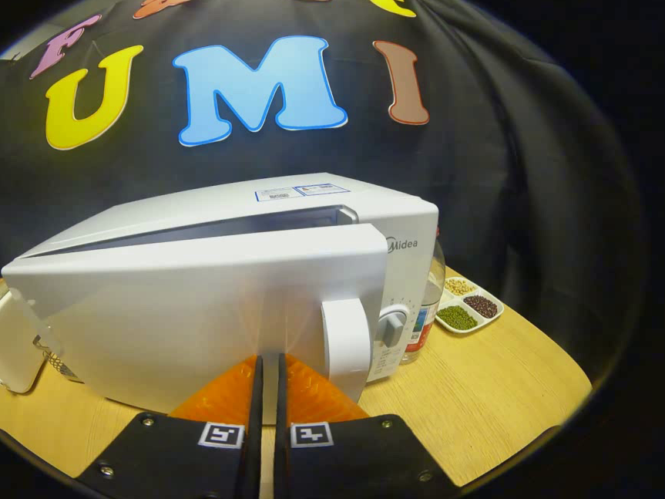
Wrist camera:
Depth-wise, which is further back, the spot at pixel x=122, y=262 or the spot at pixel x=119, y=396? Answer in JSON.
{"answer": "spot at pixel x=119, y=396"}
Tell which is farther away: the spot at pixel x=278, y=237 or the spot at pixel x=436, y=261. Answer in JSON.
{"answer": "spot at pixel x=436, y=261"}
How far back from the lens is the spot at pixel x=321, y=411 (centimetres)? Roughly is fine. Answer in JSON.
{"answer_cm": 8}
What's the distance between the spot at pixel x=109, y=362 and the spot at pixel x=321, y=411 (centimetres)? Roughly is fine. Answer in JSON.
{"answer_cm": 19}
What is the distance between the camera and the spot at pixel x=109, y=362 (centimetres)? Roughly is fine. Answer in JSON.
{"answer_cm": 13}
